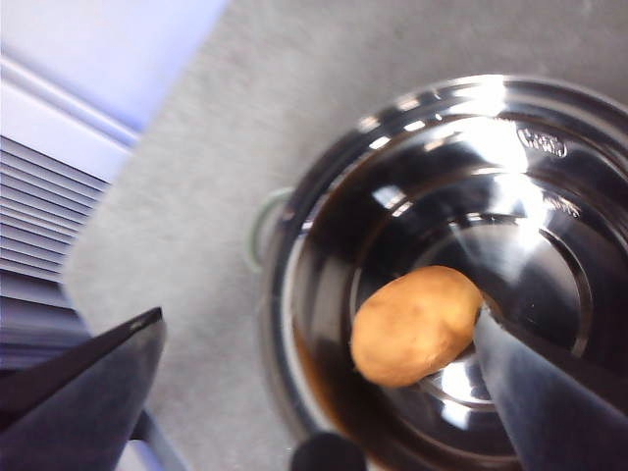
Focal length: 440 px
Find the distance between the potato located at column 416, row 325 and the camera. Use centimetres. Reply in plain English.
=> Maybe 25.7cm.
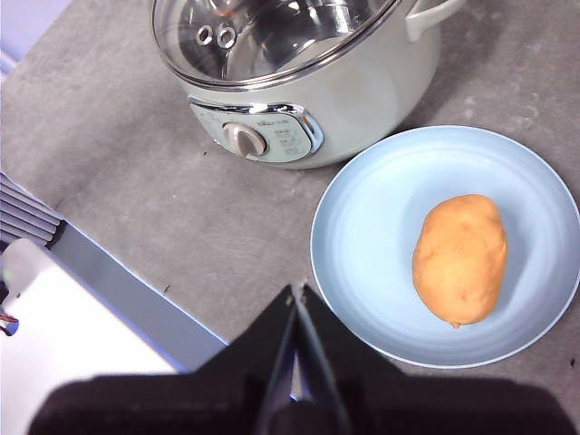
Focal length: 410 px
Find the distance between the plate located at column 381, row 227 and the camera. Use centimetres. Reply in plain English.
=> Maybe 36.0cm.
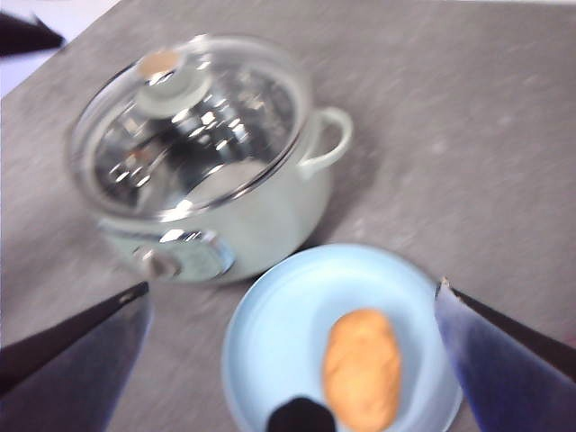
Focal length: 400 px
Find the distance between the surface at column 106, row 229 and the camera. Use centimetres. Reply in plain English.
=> Maybe 35.1cm.
